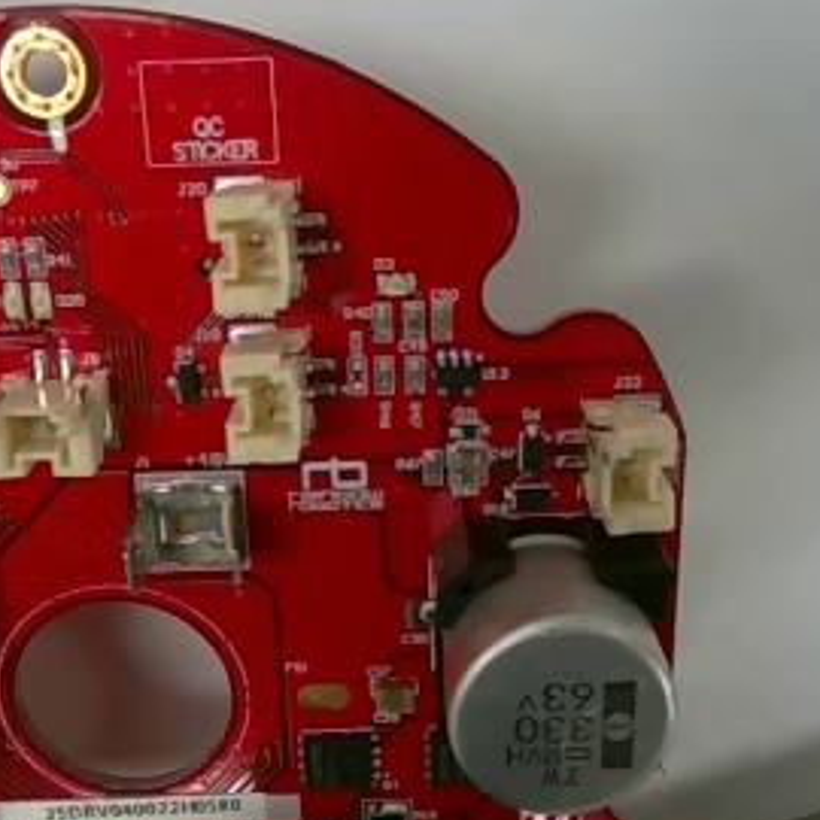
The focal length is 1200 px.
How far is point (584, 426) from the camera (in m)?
0.103
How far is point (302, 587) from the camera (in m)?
0.107
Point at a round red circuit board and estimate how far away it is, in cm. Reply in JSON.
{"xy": [77, 265], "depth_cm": 9.6}
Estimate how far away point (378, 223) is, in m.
0.097
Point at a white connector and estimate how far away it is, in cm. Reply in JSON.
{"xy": [253, 229], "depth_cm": 9.3}
